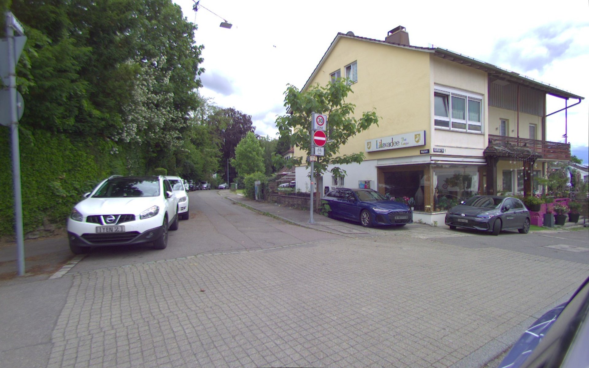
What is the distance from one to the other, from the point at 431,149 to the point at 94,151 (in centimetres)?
1251

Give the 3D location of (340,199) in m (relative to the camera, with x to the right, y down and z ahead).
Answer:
(2.21, 0.82, 13.35)

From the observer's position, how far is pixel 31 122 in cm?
746

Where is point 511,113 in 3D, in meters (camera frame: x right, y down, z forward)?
(13.81, -4.04, 19.03)

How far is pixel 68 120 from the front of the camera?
794cm

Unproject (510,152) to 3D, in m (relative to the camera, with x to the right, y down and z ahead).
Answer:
(10.71, -1.31, 14.83)

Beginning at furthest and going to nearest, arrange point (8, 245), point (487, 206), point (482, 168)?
point (482, 168) → point (487, 206) → point (8, 245)

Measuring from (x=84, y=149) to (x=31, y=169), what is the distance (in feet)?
5.72

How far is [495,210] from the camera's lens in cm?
1110

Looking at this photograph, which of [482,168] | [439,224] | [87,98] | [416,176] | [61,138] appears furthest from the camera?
[416,176]

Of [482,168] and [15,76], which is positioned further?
[482,168]

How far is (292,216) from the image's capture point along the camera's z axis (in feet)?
41.0

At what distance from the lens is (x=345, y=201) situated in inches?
508

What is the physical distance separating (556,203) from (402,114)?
1234cm

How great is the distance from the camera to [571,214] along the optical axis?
18.9 meters

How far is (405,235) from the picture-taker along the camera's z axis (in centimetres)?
952

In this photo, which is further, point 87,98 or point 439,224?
point 439,224

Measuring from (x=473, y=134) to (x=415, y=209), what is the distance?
15.1 ft

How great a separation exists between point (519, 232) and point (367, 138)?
7.65 meters

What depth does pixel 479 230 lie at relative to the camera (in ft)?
39.9

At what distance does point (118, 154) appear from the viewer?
11081 millimetres

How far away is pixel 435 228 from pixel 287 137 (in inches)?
286

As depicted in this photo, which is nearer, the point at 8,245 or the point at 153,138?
the point at 8,245
